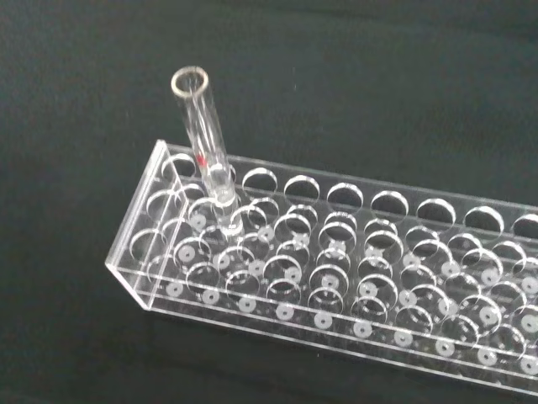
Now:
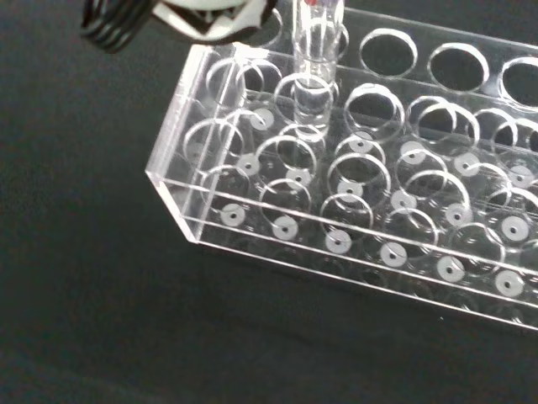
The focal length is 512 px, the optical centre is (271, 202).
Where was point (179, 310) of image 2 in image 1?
[135, 358]
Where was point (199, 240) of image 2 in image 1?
[151, 308]
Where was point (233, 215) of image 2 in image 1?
[175, 289]
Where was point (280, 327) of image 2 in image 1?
[206, 368]
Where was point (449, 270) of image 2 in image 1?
[324, 323]
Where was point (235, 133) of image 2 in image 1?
[179, 230]
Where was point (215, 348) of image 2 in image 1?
[159, 385]
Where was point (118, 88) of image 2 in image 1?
[98, 201]
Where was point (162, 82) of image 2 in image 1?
[130, 195]
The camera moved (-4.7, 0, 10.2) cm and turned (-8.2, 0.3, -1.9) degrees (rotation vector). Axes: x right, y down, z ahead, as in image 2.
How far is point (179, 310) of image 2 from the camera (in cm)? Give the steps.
In image 1: (135, 358)
Lens distortion: small
With the camera's turn undone = (135, 358) rotated by (8.2, -0.3, 1.9) degrees = (133, 276)
Parallax in x = 133 - 179 = -46 px
Pixels from centre = 133 - 271 = -138 px
Depth = (focal length * move right - pixels from centre * move ahead) / parallax = (512 * (-4.7) - (-138) * 10.2) / (-46) = (-2406.4 - (-1407.6)) / (-46) = -998.8 / (-46) = 21.7 cm
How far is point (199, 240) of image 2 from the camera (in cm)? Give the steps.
In image 1: (151, 308)
Lens distortion: small
With the camera's turn undone = (151, 308) rotated by (8.2, -0.3, 1.9) degrees = (148, 229)
Parallax in x = 148 - 199 = -51 px
Pixels from centre = 148 - 271 = -123 px
Depth = (focal length * move right - pixels from centre * move ahead) / parallax = (512 * (-4.7) - (-123) * 10.2) / (-51) = (-2406.4 - (-1254.6)) / (-51) = -1151.8 / (-51) = 22.6 cm
